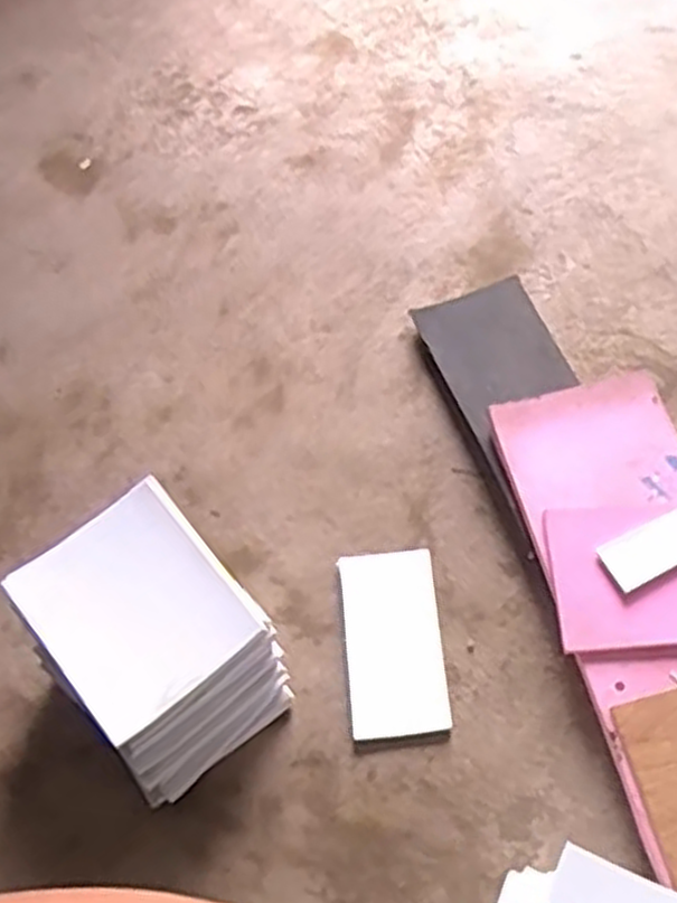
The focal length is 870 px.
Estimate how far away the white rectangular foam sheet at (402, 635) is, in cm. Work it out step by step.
Edge pixels: (382, 553), (403, 740)
True span ≈ 26.8 cm
Apparent span = √((403 − 382)² + (740 − 553)²) = 188 px
Depth = focal length × true span ÷ apparent span = 870 × 26.8 ÷ 188 = 124.0 cm
